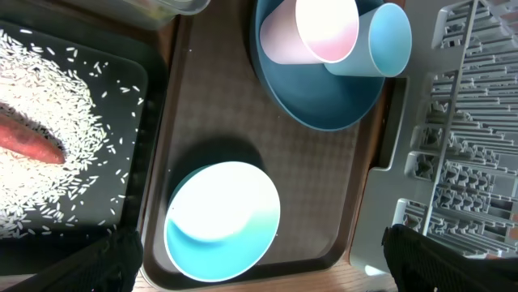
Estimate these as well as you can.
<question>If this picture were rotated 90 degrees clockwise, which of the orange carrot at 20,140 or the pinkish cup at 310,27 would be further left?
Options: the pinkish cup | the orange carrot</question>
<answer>the orange carrot</answer>
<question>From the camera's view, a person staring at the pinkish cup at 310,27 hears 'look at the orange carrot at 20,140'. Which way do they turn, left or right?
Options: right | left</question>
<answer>left</answer>
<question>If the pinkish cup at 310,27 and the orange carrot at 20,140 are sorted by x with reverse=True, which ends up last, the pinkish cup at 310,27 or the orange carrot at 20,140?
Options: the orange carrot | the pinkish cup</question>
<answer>the orange carrot</answer>
